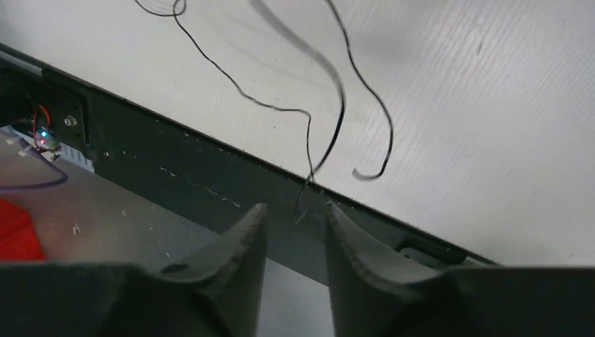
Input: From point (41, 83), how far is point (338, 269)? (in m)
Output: Best guess: 0.442 m.
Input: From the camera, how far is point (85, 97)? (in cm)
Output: The camera is 36.5 cm from point (85, 97).
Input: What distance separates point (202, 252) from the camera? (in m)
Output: Maybe 0.086 m.
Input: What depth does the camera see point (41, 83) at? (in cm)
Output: Depth: 37.1 cm.
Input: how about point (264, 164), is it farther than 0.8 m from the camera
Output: no
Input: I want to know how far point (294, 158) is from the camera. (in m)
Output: The camera is 0.314 m from point (294, 158).
